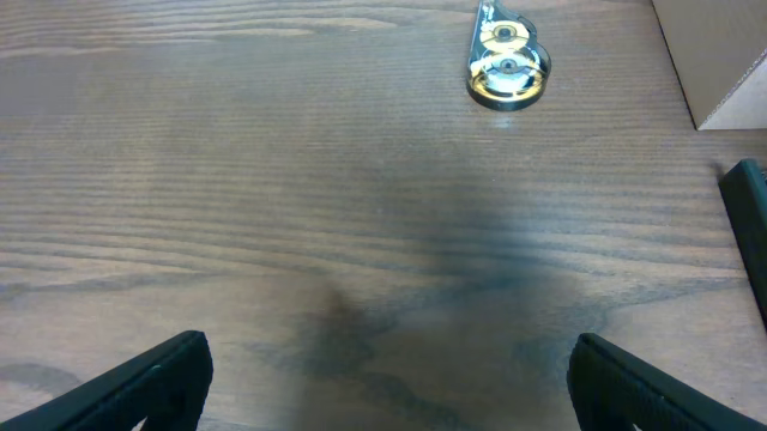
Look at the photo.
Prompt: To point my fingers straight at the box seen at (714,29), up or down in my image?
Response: Up in the wrist-cam view.

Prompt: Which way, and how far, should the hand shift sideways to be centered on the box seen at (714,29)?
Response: Around 0.157 m right.

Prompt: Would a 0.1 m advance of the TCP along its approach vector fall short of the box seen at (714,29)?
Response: yep

